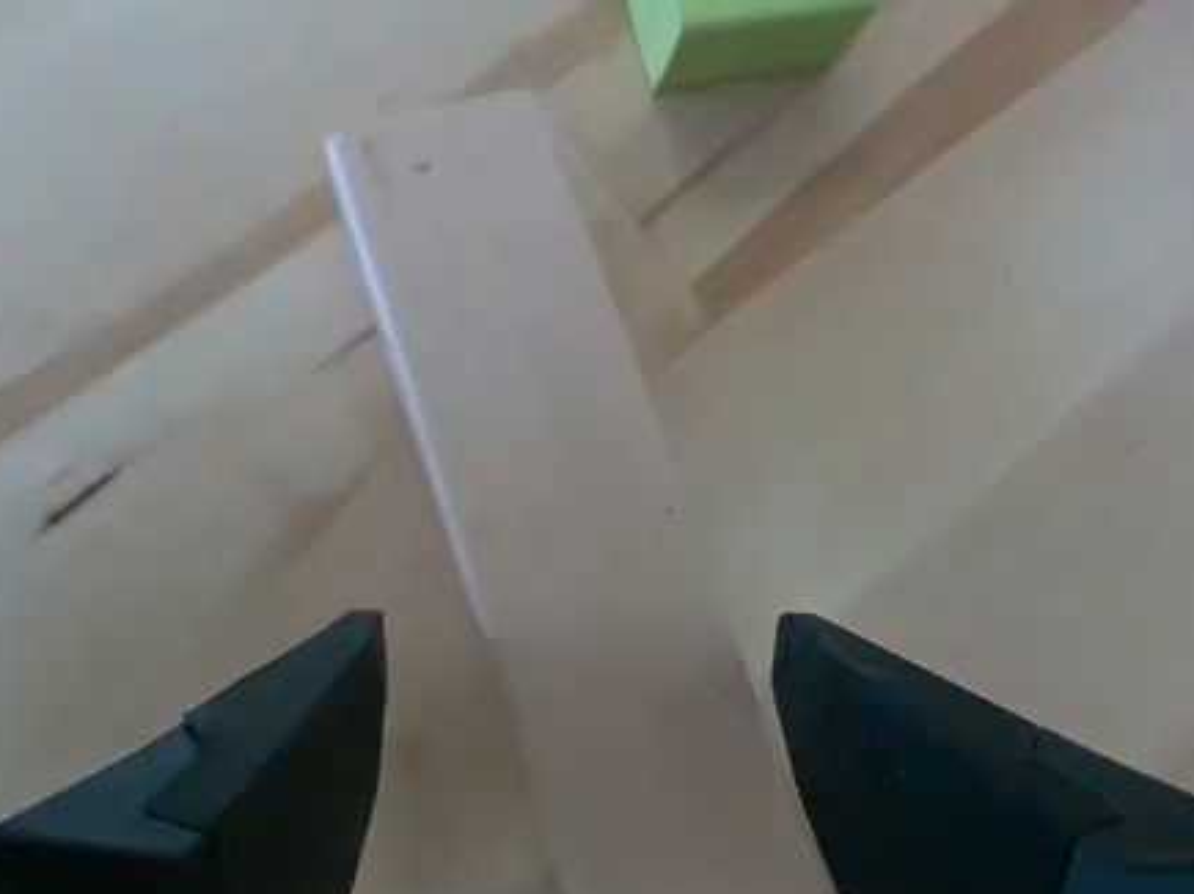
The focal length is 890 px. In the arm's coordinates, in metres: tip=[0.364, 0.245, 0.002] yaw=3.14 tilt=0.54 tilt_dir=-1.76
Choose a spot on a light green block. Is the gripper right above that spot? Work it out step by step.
Light green block: pixel (694, 59)
Where the gripper would land: (578, 661)
Error right in the picture ≈ 0.018 m
Error up in the picture ≈ 0.087 m
Picture right, in the arm's axes = (cos(yaw), sin(yaw)) = (cos(3.14), sin(3.14)) = (-1.000, 0.002)
Picture up, in the arm's axes = (-sin(yaw), cos(yaw)) = (-0.002, -1.000)
Move = error right × picture right + error up × picture up = 0.018 × (-1.000, 0.002) + 0.087 × (-0.002, -1.000) = (-0.018, -0.087) m
New position = tip + move = (0.364, 0.245) + (-0.018, -0.087) = (0.346, 0.158) m
Distance to move = √((-0.018)² + (-0.087)²) = 0.089 m
Lined up (within 0.02 m)? 0.089 ≥ 0.02, so no
